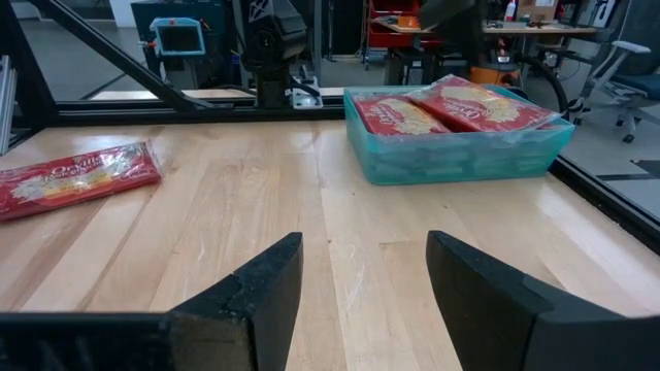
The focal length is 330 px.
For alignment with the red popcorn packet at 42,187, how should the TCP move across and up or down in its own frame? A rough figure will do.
left 324 mm, down 69 mm

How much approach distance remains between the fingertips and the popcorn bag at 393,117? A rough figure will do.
339 mm

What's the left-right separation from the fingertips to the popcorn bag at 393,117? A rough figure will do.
right 68 mm

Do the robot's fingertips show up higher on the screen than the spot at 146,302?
yep

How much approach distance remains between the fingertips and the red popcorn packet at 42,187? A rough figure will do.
238 mm

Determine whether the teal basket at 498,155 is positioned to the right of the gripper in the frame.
yep

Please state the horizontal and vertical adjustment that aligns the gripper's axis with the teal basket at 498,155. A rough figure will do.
right 183 mm, down 45 mm

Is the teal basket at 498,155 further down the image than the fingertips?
nope

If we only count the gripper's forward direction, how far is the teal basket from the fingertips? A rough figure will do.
280 mm

